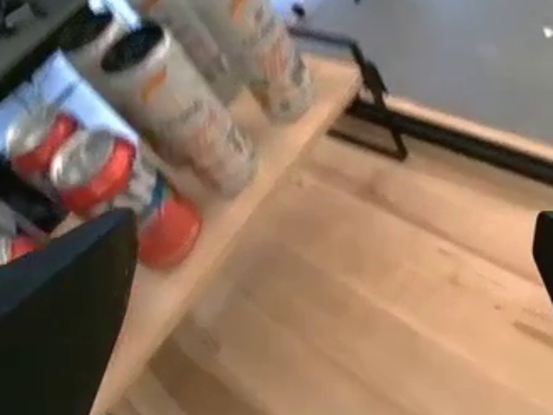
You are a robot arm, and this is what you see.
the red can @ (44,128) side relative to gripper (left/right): Left.
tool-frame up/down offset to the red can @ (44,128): 9 cm down.
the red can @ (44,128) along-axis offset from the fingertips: 32 cm.
